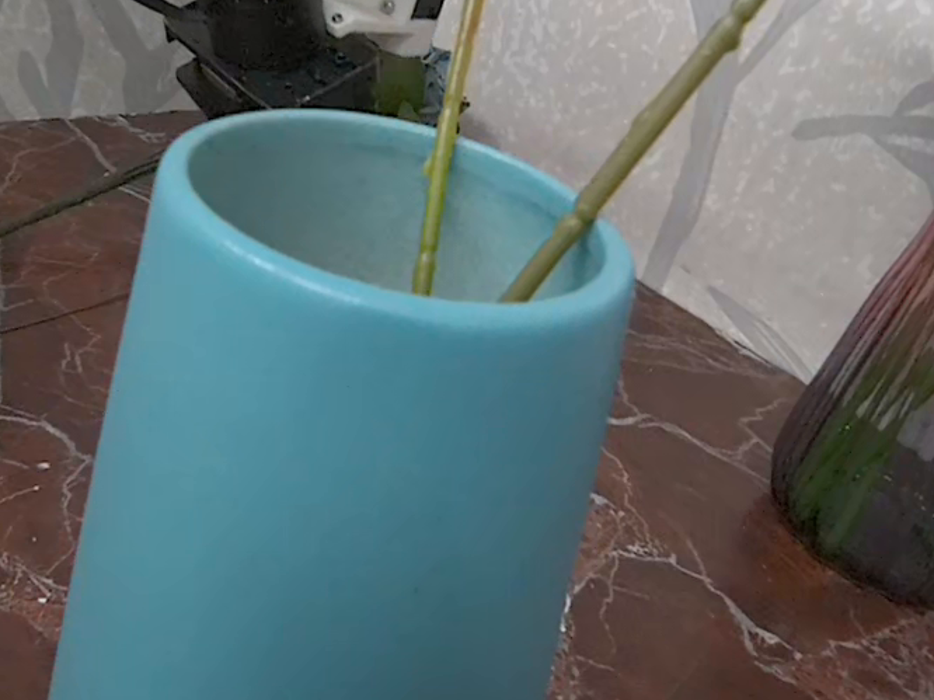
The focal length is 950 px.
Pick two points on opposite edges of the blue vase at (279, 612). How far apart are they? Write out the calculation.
Real size ~ 7.0 cm
Opposite edges: (76, 569), (549, 670)
Apparent size = sqrt((549 - 76)**2 + (670 - 569)**2) = 484 px
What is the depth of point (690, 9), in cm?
67.4
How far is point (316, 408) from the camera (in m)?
0.11
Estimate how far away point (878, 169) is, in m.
0.59
